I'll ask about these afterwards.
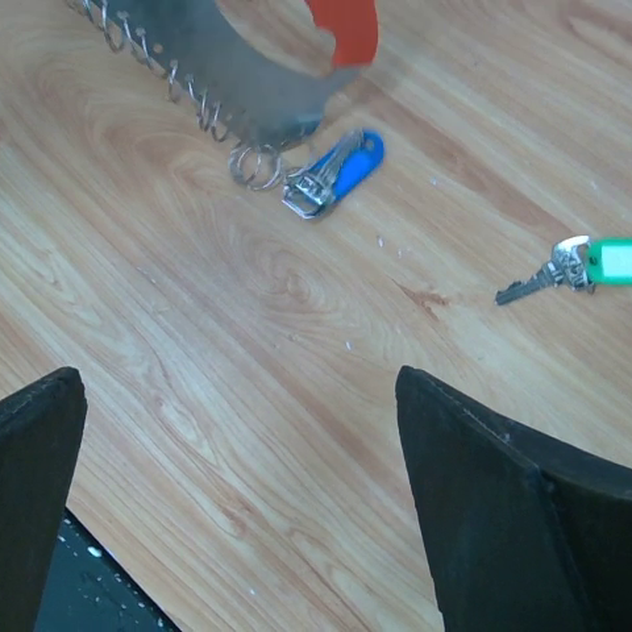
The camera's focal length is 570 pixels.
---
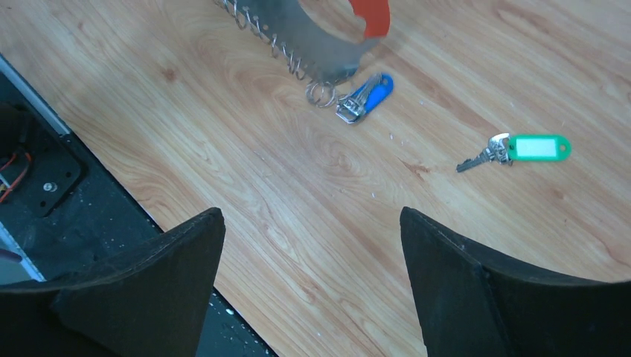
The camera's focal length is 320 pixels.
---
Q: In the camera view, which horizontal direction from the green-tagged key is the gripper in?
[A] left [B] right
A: [A]
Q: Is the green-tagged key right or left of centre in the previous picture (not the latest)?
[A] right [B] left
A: [A]
